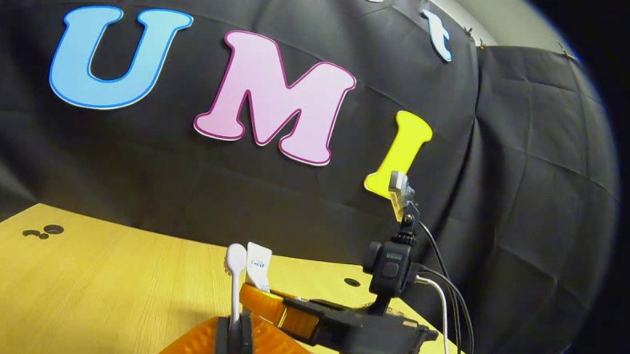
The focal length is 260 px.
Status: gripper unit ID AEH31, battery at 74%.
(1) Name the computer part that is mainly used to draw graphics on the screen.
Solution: The graphics card (GPU)
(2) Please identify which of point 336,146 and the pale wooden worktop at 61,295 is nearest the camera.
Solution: The pale wooden worktop at 61,295
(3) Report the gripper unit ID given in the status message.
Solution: The gripper unit ID is AEH31.
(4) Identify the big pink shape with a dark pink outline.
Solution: A letter M
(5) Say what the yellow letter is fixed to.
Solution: The yellow letter is on the black backdrop behind the table.
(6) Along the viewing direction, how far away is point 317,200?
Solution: 694 mm
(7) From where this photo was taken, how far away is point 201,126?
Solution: 510 mm
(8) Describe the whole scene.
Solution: A pale wooden table stands in front of a black sheet decorated with large colourful letters. A dark robotic arm with cables and orange parts reaches in from the lower right. Part of an orange gripper and a white rounded tip show at the bottom.
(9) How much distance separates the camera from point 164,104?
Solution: 463 mm
